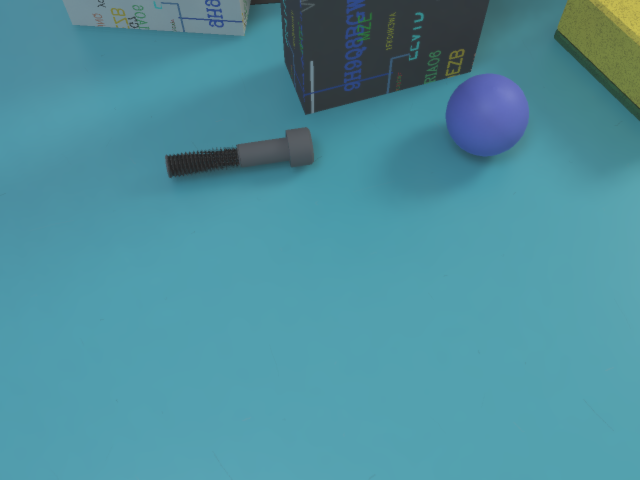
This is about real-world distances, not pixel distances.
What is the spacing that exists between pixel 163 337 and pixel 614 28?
264mm

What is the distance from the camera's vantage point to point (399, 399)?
0.312 meters

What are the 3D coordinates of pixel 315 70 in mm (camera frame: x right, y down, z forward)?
(-2, -82, 356)

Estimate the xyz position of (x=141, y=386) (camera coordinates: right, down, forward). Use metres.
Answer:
(-0.077, 0.063, 0.316)

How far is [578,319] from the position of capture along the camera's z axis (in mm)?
329

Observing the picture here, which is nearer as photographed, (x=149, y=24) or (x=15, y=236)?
(x=15, y=236)

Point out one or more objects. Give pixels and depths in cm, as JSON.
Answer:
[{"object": "ball", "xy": [487, 114], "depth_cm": 33.9}]

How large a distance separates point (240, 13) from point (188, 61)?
0.039 meters

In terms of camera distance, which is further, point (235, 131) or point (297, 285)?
point (235, 131)

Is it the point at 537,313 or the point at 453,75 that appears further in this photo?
the point at 453,75

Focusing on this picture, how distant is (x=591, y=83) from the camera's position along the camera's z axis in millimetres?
393

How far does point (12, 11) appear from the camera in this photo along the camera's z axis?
421 mm

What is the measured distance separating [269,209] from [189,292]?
56mm

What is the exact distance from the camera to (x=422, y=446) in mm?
303

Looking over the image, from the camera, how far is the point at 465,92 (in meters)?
0.346

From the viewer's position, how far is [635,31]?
1.171ft

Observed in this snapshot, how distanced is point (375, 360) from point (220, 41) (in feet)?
0.662

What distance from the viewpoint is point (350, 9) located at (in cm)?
32.8
